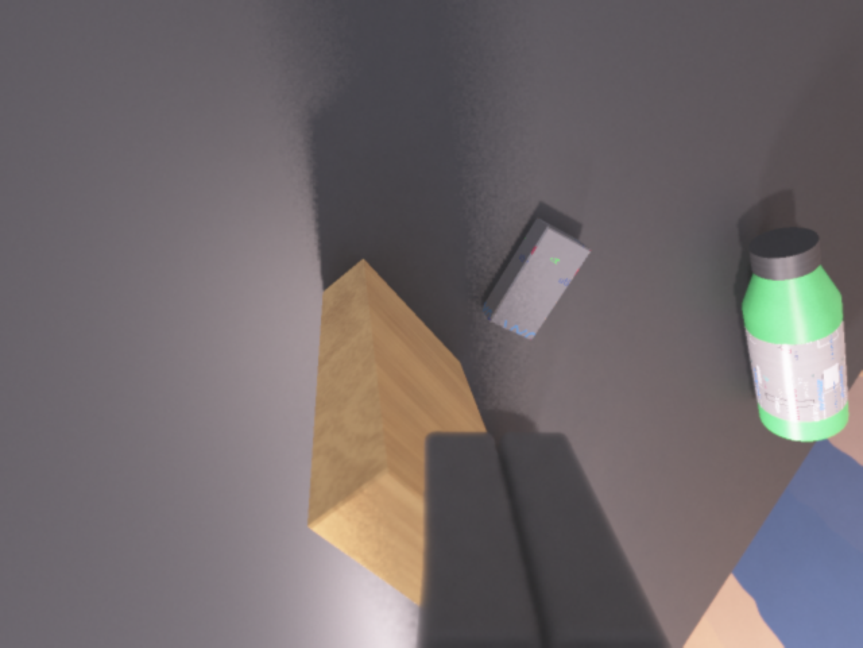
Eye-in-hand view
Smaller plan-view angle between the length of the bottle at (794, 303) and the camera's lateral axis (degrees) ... 67
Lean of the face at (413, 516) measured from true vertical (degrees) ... 90
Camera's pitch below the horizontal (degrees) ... 62
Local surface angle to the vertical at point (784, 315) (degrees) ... 43
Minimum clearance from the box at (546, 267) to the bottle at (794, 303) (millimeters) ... 85
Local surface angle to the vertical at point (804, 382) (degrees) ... 62
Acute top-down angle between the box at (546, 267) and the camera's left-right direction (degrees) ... 61
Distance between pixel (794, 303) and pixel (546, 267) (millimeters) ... 126
